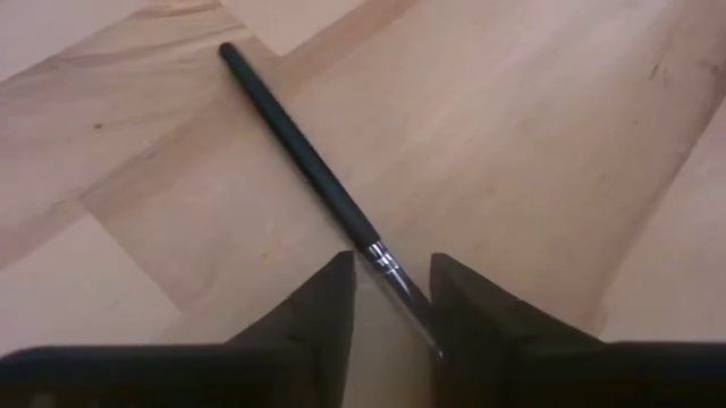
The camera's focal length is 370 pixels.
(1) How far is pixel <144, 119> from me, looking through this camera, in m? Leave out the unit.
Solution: 0.106
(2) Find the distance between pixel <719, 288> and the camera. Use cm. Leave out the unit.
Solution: 12.0
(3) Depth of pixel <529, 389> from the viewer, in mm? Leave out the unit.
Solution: 57
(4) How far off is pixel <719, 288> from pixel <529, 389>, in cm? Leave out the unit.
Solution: 11.2
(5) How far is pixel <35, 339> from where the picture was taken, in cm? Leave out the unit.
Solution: 8.6
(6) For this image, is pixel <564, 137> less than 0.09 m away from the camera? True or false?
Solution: false
